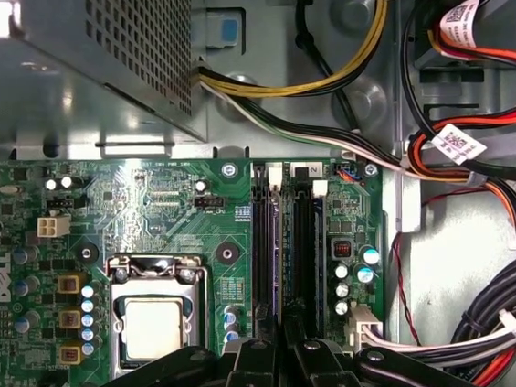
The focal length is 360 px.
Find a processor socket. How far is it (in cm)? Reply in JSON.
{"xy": [152, 325], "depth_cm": 18.4}
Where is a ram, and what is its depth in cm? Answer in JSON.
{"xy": [279, 247], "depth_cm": 17.3}
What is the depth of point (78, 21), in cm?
6.4
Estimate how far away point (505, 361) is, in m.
0.13
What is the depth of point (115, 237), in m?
0.19
